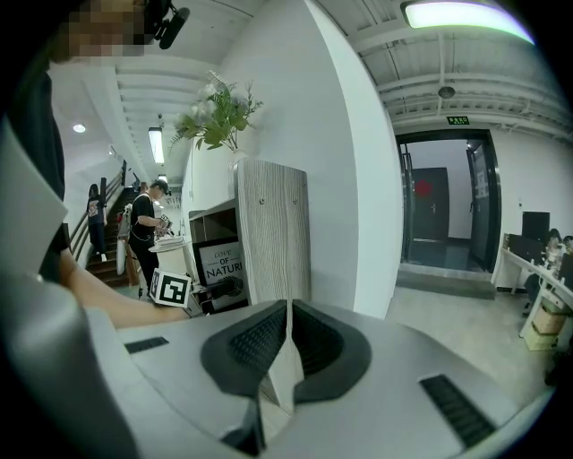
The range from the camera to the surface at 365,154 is 20.6cm.
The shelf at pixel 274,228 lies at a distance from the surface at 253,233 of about 3.3cm.
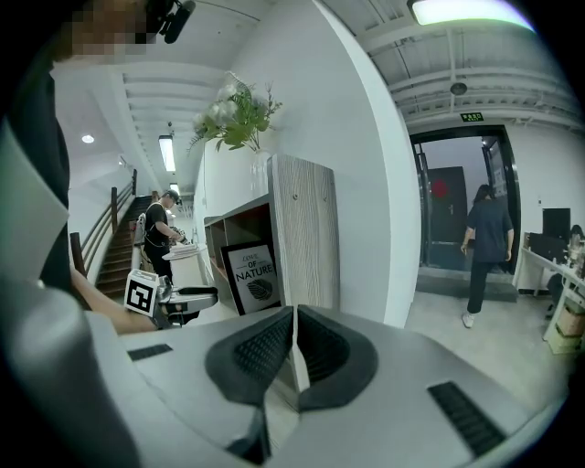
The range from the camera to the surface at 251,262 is 39.6cm.
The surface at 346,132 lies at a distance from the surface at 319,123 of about 7.1cm.
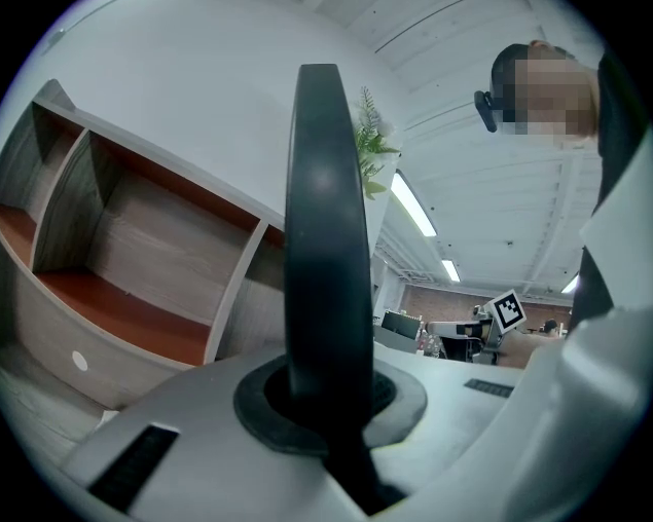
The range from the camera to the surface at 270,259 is 31.9cm.
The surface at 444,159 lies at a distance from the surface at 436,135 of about 31.6cm.
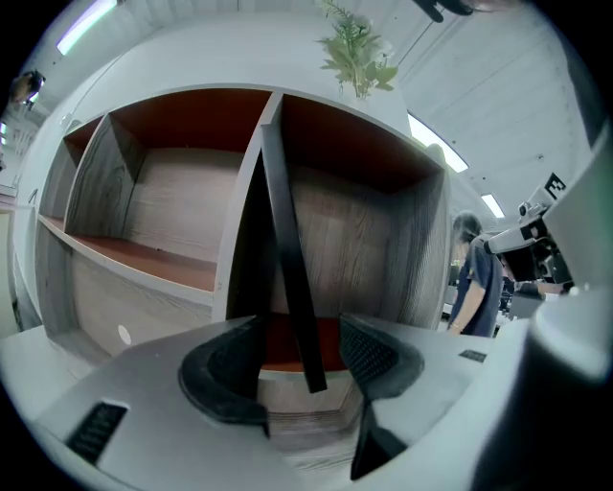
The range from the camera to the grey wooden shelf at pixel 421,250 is 19.3cm.
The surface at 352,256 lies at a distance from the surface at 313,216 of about 10.4cm.
